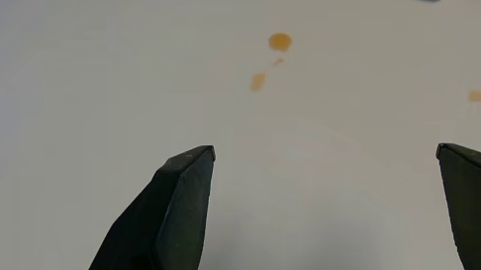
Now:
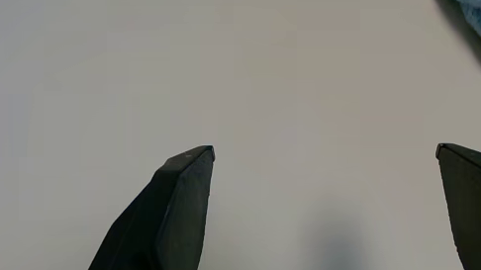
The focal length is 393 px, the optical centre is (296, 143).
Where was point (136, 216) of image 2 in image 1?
on the gripper
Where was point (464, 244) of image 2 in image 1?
on the gripper
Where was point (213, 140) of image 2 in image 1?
[226, 137]
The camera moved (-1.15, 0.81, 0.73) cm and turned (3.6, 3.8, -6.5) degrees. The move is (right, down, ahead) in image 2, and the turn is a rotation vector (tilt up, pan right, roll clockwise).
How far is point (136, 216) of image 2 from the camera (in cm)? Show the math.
Same point in image 1: it moves with the camera, so can't triangulate
Depth ~ 8.4 cm
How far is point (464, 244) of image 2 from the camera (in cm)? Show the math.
Same point in image 1: it moves with the camera, so can't triangulate
Depth ~ 10.9 cm
